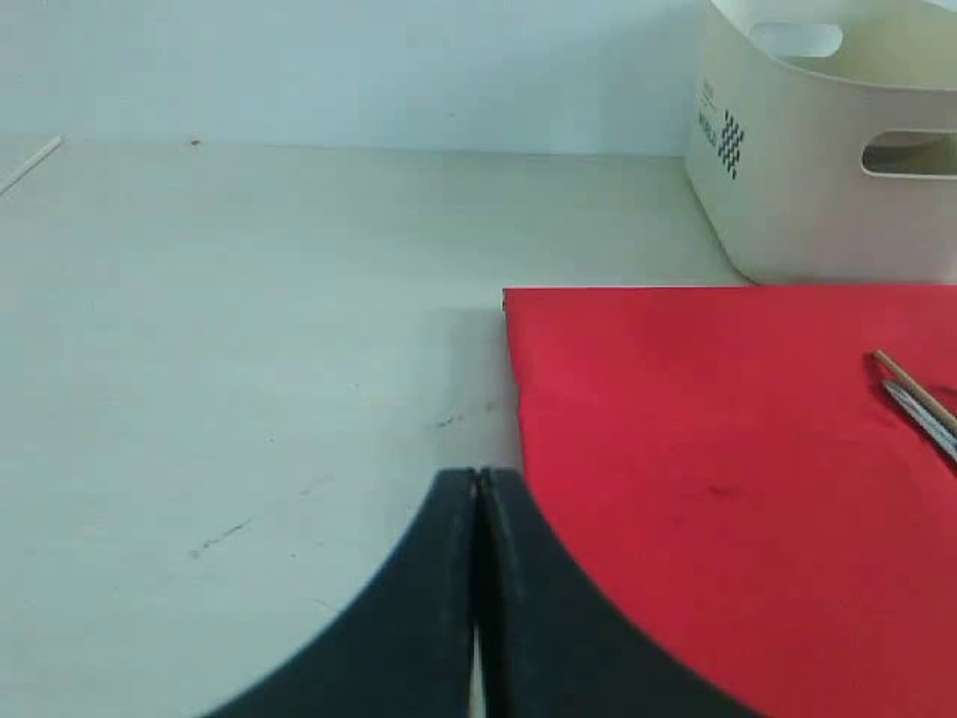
Ignoring sideways offset, the red cloth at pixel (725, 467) is ahead of the fingertips along the gripper's axis by 20.1 cm.
Laterally, the red cloth lies away from the gripper tips by 11.6 cm to the right.
